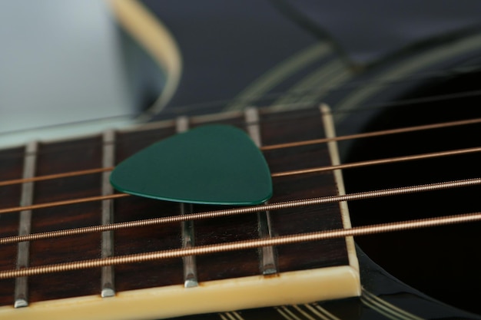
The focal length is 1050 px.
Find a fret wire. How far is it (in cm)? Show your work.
Position in the image: (187, 226)
Endpoints: (182, 117), (190, 286)
Span in pixels = √((190 − 182)² + (286 − 117)²) = 169 px
Actual span ≈ 3.1 cm
Depth = focal length × actual span / span in pixels = 1050 × 3.1 / 169 = 19.3 cm
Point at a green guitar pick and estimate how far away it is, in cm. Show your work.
Position in the image: (199, 168)
Endpoints: (111, 173), (268, 168)
Span in pixels = √((268 − 111)² + (173 − 168)²) = 157 px
Actual span ≈ 3.0 cm
Depth = focal length × actual span / span in pixels = 1050 × 3.0 / 157 = 20.1 cm
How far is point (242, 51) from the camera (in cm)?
25.2
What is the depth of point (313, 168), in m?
0.208
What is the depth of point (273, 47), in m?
0.251
